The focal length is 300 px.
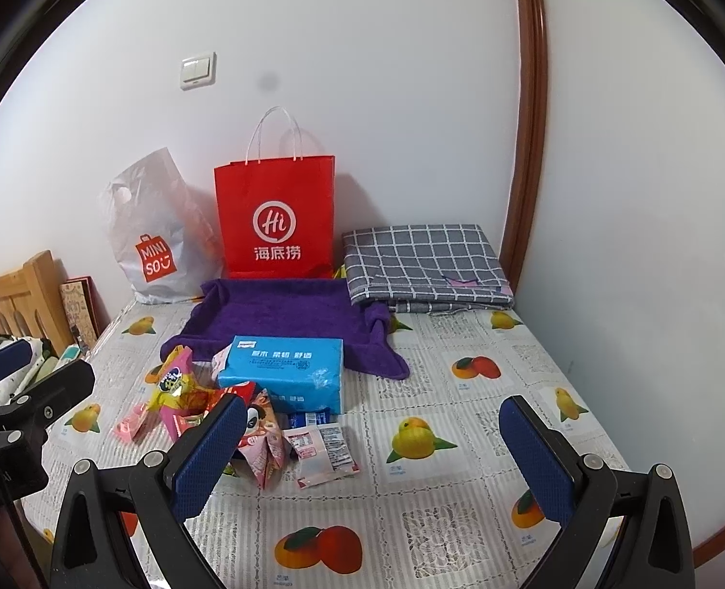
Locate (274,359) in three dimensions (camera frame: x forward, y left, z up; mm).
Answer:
(344, 108, -79)

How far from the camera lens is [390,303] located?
1.736 feet

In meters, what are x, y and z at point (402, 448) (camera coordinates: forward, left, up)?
(0.303, -0.045, -0.174)

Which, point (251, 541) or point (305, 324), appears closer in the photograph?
point (251, 541)

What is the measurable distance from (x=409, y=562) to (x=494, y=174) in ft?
2.538

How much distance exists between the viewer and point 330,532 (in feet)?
0.696

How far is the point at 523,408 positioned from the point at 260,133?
67.3cm

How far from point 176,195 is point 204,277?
0.591 feet

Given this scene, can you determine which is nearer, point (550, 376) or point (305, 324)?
point (550, 376)

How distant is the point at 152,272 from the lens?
0.503 m

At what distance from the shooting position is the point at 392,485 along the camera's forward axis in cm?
26.0

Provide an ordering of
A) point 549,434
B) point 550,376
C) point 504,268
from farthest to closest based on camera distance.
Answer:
point 504,268 > point 550,376 > point 549,434

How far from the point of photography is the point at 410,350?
45.8cm

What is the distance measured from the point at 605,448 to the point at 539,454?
37.9 centimetres

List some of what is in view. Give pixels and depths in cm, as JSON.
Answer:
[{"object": "tissue pack", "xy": [285, 373], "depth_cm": 32.8}, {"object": "pink-and-white sachet", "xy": [324, 450], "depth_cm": 26.9}]

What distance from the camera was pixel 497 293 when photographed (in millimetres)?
560

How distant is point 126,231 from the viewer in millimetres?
448

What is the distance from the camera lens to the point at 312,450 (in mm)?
268
